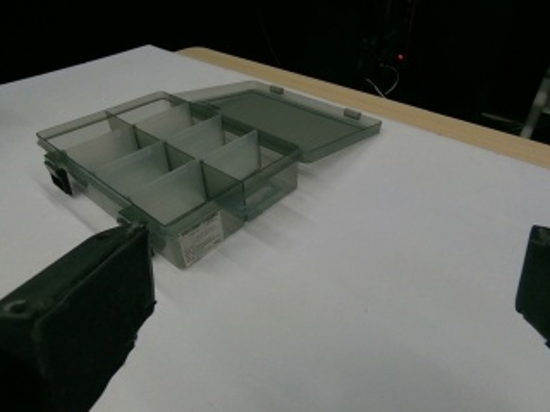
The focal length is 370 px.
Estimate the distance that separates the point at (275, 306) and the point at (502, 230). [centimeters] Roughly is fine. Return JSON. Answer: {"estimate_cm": 18}
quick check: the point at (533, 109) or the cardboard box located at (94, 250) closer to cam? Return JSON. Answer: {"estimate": null}
